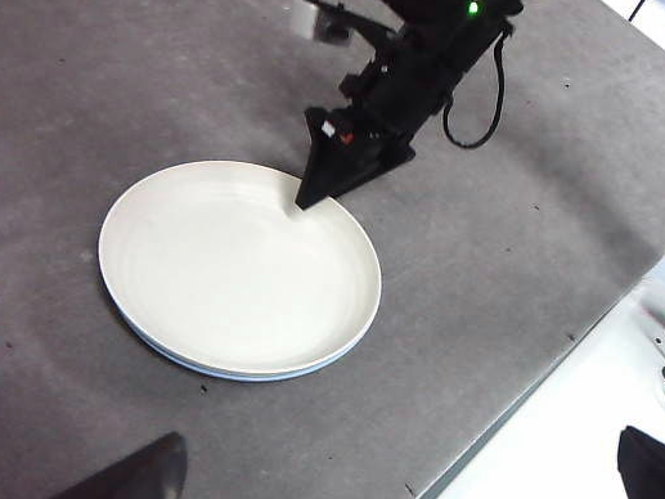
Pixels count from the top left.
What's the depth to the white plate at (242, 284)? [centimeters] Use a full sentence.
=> The white plate at (242, 284) lies at roughly 45.9 cm from the camera.
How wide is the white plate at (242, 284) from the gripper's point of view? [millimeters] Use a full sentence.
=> Width-wise, the white plate at (242, 284) comes in at 206 mm.
